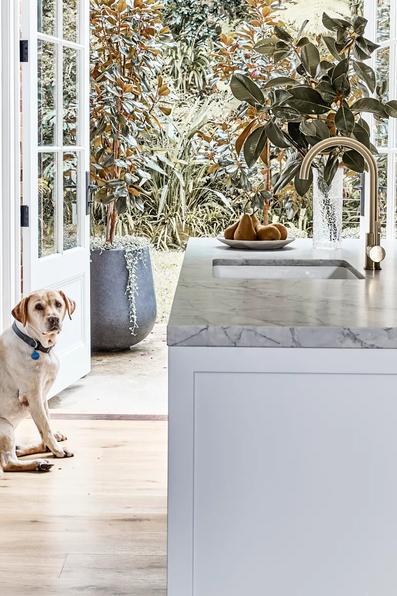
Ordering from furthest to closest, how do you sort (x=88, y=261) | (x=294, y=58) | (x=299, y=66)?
(x=294, y=58)
(x=88, y=261)
(x=299, y=66)

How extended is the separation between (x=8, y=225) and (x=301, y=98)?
1.67 m

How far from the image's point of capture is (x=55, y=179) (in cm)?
427

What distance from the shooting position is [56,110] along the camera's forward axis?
4.26 metres

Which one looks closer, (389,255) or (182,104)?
(389,255)

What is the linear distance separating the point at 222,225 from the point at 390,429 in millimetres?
6082

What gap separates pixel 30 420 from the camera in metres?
4.33

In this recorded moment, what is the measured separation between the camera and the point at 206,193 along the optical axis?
24.7ft

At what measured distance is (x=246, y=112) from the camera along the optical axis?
6651 mm

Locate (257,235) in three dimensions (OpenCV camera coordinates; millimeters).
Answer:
(185, -198, 2937)

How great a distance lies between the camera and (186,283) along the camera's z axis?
2125mm

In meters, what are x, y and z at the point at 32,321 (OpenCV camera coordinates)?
(-0.62, 0.09, 3.48)

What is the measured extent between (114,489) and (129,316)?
2.25 meters

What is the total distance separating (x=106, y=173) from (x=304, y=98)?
121 inches

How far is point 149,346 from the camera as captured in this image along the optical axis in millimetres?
5908

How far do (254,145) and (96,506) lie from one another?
1327 mm

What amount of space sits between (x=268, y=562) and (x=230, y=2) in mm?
6901

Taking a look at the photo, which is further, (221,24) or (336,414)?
(221,24)

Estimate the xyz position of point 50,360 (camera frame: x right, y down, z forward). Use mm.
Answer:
(-570, 237, 3583)

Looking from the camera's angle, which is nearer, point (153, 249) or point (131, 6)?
point (131, 6)

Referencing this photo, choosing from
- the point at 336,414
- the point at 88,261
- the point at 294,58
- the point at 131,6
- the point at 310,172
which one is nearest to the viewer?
the point at 336,414

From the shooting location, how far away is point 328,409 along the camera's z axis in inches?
66.3

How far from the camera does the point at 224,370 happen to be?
1669 mm
